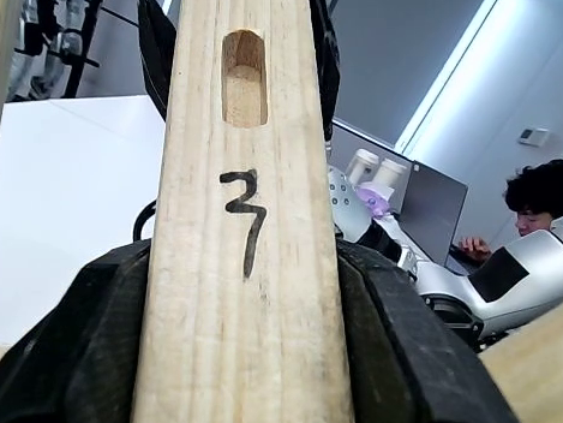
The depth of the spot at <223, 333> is 68 millimeters.
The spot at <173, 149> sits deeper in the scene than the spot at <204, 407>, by 25 millimeters.
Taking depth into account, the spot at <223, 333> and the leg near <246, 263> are 15 millimeters apart.
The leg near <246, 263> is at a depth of 75 millimeters.
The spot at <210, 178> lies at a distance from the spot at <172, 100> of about 26 millimeters.
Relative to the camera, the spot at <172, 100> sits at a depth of 93 millimeters.
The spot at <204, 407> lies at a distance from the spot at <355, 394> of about 28 millimeters.
